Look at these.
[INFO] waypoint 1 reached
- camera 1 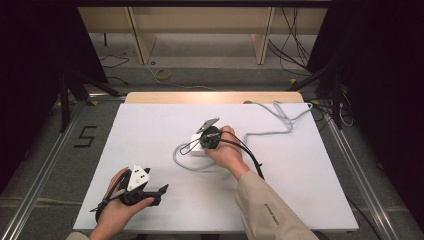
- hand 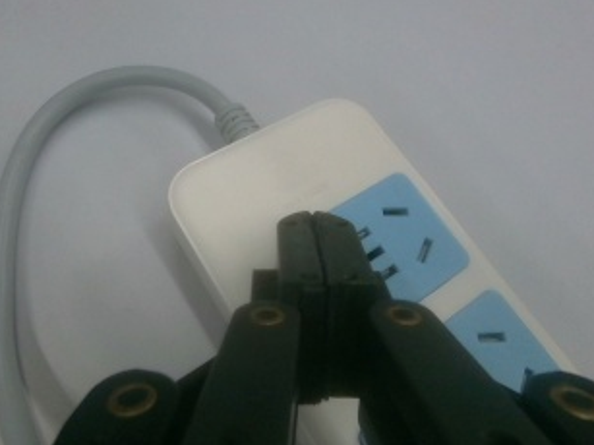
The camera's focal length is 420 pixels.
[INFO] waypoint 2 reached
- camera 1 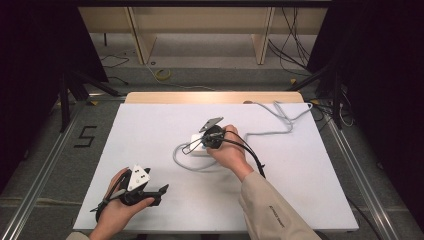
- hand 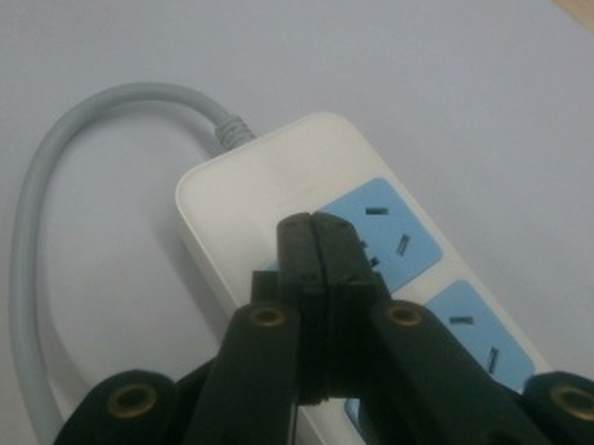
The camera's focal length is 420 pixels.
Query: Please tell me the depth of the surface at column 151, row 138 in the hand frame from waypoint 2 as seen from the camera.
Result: It's roughly 171mm from the lens.
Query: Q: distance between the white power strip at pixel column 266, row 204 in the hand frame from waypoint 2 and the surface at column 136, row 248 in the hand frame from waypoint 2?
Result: It's about 55mm.
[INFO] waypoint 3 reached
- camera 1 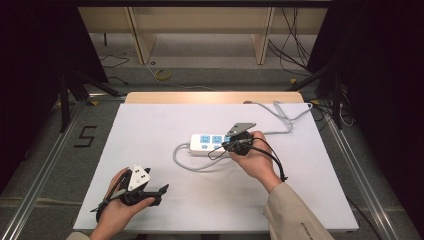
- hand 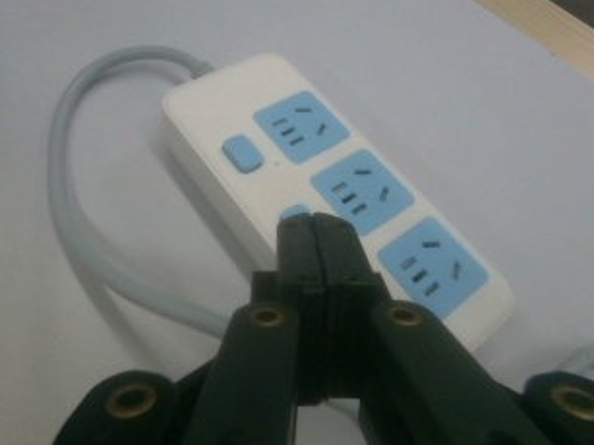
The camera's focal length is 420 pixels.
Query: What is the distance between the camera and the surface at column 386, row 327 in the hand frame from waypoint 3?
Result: That's 70mm.
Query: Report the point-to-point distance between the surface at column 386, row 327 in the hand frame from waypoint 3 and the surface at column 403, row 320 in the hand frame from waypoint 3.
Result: My estimate is 5mm.
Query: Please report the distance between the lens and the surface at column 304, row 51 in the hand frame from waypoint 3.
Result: The surface at column 304, row 51 in the hand frame from waypoint 3 sits about 263mm away.
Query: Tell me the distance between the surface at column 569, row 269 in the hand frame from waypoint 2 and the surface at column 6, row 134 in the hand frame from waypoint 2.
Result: roughly 236mm
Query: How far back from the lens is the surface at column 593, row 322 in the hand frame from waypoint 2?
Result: 174mm or so.
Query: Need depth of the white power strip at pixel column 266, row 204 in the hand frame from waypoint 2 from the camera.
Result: Roughly 133mm from the viewpoint.
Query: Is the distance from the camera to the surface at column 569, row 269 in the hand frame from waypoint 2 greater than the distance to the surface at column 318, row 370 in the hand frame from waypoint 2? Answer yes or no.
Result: Yes.
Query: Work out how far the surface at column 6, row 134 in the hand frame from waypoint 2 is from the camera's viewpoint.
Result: 160mm.
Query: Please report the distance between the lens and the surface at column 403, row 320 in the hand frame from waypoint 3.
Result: Depth: 73mm.
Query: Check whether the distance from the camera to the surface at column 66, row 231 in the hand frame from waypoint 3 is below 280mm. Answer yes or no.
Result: Yes.
